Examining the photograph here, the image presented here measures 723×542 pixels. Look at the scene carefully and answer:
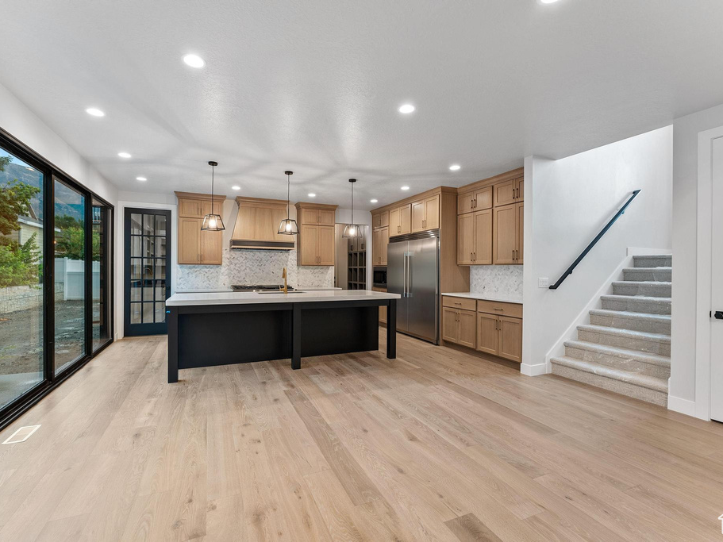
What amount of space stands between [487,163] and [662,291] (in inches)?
102

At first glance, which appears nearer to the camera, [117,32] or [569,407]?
[117,32]

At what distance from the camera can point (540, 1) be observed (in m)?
1.81

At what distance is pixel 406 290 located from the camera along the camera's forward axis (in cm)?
636

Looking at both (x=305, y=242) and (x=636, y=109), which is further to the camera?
(x=305, y=242)

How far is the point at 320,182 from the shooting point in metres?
5.44

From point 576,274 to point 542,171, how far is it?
4.43 ft

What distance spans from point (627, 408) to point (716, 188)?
78.0 inches

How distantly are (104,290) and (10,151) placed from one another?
10.1 feet

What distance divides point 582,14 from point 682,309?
2684 millimetres

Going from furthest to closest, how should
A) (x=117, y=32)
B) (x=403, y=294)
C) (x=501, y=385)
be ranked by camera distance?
(x=403, y=294) > (x=501, y=385) > (x=117, y=32)

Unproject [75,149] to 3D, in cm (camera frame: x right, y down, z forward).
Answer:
(-326, -138, 393)

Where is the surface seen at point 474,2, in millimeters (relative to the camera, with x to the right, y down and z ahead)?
(566, -1350, 1823)

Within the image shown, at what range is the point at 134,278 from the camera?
5927 mm

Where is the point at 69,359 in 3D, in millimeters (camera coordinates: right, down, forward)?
(-3425, 1031, 4035)

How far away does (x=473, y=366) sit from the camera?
15.1 ft

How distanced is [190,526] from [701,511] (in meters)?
2.53

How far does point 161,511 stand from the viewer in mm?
1732

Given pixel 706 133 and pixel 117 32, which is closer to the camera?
pixel 117 32

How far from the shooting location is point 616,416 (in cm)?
309

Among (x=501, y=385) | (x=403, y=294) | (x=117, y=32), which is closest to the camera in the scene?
(x=117, y=32)

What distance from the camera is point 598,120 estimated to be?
128 inches

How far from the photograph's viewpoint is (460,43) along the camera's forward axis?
2.15 metres
